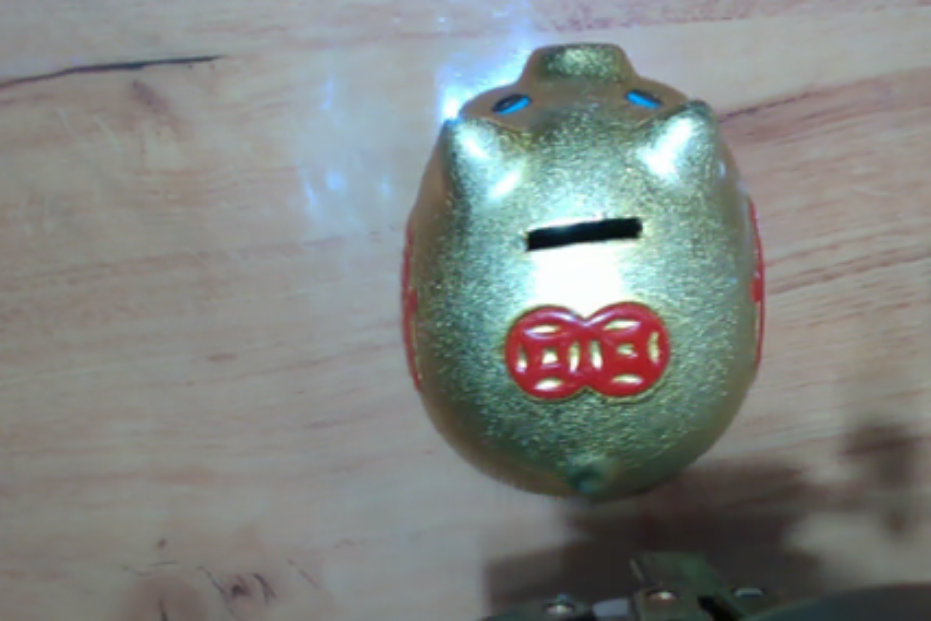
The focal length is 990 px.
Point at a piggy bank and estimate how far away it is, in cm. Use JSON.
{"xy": [582, 289], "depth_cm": 30.2}
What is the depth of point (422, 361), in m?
0.333
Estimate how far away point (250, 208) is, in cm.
42.7
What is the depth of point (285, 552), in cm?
43.5
